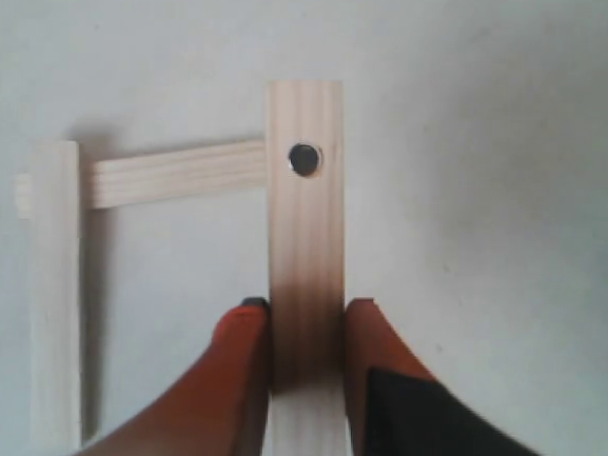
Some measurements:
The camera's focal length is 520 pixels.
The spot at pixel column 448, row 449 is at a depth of 6.2 centimeters.
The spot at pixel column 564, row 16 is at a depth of 22.6 centimeters.
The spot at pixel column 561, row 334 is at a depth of 20.9 centimeters.
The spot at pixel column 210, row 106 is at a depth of 21.3 centimeters.
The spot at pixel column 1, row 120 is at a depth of 20.8 centimeters.
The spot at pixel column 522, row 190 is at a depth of 21.6 centimeters.
